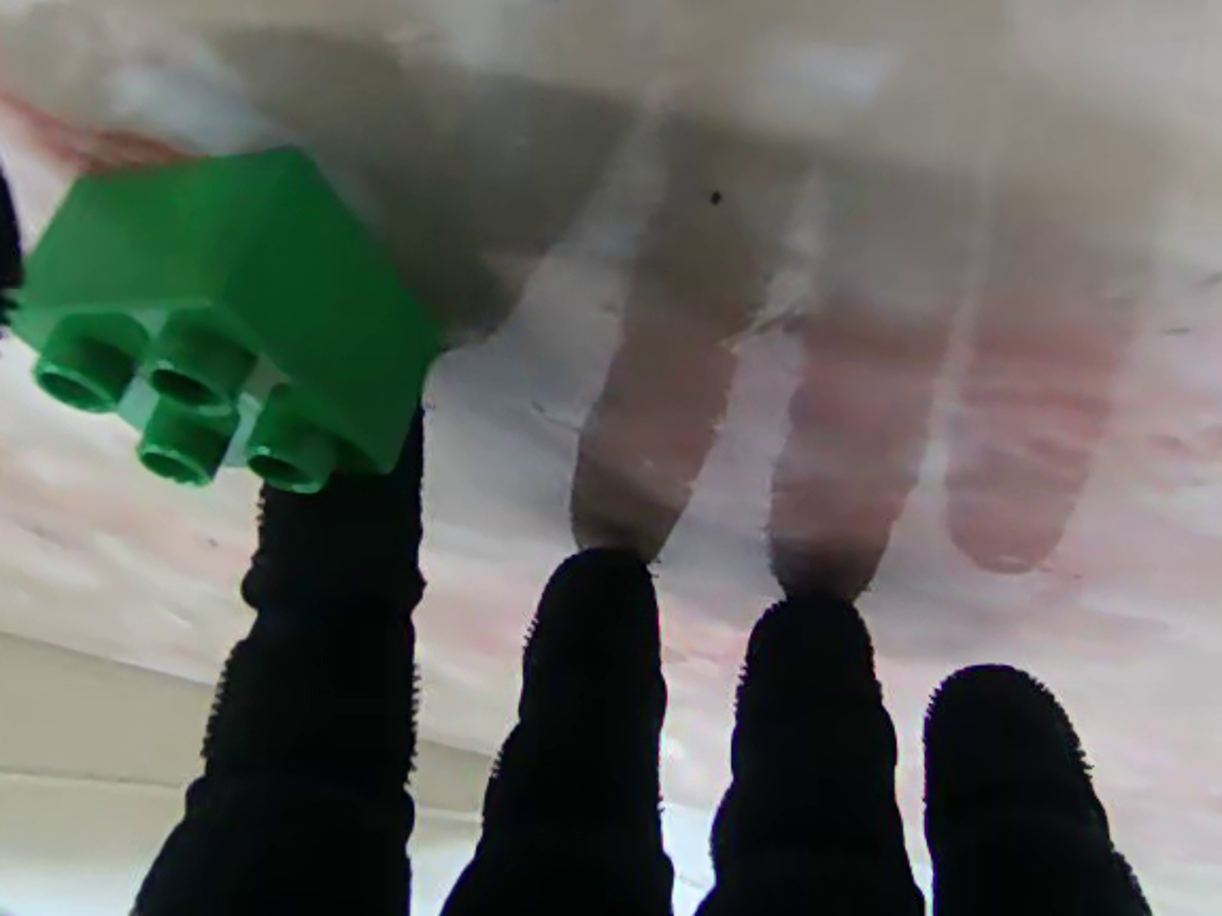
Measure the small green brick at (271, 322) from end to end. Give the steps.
True span ≈ 4.2 cm
Edges: (35, 350), (417, 306)
Span in the image = √((417 - 35)² + (350 - 306)²) = 385 px
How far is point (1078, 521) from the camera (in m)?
0.141
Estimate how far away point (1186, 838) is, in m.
0.231
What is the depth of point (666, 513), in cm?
16.9
